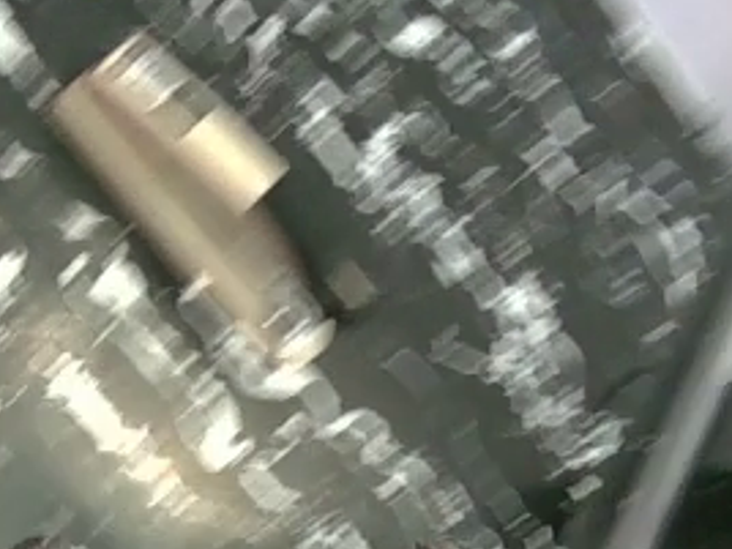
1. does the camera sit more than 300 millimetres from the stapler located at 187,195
Yes.
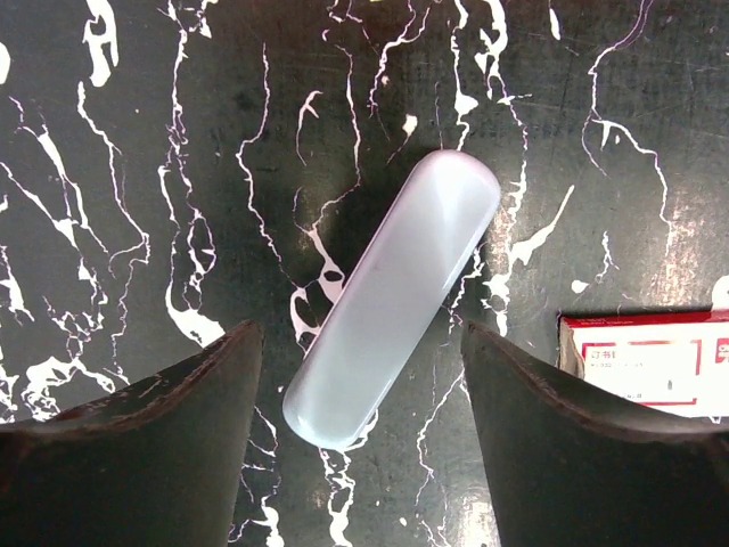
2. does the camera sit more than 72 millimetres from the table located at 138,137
Yes.
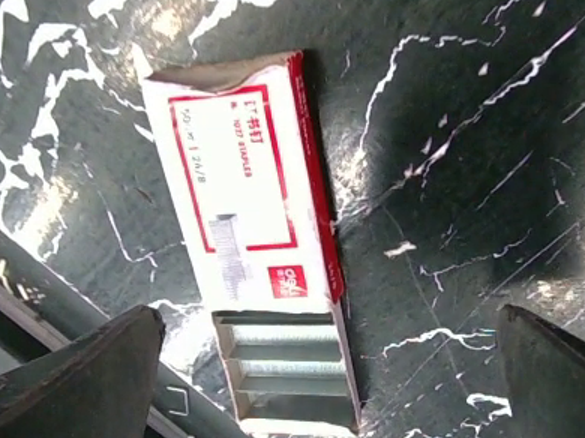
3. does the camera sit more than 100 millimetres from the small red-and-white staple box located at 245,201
Yes.
